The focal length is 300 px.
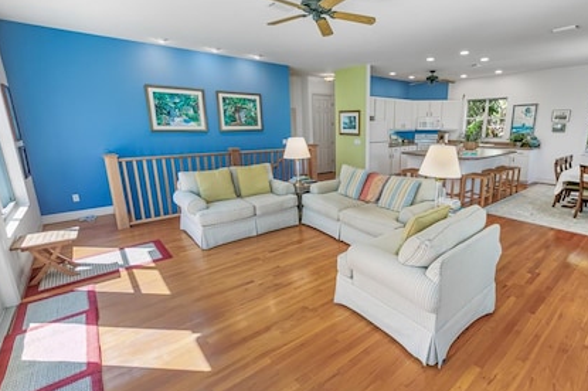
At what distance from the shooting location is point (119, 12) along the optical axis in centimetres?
383

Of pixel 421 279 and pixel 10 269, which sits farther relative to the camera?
pixel 10 269

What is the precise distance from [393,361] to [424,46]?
4.51 meters

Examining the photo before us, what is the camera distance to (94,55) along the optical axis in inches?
195

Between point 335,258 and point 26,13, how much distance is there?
454 cm

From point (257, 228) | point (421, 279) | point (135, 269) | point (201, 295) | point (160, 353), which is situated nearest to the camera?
point (421, 279)

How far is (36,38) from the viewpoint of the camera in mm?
4619

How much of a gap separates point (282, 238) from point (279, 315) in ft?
5.31

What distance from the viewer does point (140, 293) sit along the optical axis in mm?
3036

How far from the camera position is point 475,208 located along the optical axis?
217 cm

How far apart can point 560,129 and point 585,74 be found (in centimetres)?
122

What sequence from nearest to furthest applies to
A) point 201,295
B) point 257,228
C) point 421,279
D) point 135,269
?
point 421,279 < point 201,295 < point 135,269 < point 257,228

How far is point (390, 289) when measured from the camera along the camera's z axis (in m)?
2.02

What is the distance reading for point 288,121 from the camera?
6.83 meters

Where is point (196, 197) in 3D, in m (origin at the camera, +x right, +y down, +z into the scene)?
(-1.12, 0.02, 4.07)

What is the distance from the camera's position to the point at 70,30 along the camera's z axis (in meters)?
4.75

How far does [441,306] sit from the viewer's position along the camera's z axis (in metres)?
1.74

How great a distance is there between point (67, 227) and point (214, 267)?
107 inches

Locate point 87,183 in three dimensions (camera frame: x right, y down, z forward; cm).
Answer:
(-297, -19, 523)

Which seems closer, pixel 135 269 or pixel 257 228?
pixel 135 269

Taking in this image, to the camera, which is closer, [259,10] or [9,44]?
[259,10]

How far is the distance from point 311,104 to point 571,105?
6141 mm

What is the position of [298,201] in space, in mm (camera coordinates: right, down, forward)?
(143, 91, 4541)
